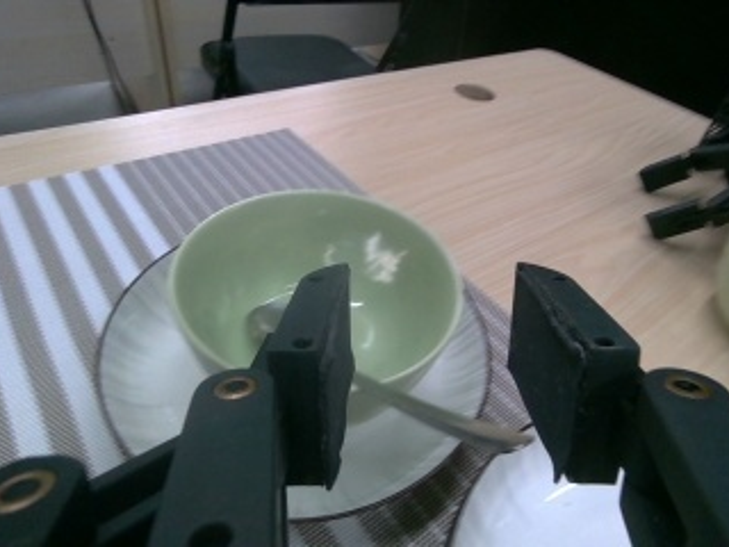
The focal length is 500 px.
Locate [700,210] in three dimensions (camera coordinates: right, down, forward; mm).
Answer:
(254, -47, 360)

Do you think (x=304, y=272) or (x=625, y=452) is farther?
(x=304, y=272)

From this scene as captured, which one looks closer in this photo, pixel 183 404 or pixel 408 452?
pixel 408 452

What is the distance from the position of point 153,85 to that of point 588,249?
149.8cm

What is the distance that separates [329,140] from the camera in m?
0.450

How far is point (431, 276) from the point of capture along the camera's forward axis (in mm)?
233

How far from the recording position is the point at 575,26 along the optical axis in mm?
1265

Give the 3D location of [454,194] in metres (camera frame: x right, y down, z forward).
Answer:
(0.075, -0.065, 0.407)

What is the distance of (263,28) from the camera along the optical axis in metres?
1.540

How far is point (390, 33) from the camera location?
189.8cm

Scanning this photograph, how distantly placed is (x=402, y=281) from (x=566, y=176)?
0.913 feet

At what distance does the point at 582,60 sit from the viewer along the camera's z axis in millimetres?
1275

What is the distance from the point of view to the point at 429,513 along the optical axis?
0.214 meters

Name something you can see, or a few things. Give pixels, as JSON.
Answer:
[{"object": "green bowl", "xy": [301, 274]}, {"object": "spoon", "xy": [379, 386]}]

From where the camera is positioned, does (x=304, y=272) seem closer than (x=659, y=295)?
Yes

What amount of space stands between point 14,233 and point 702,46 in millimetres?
1260

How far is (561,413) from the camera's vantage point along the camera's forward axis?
0.258 feet

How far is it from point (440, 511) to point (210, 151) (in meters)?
0.328
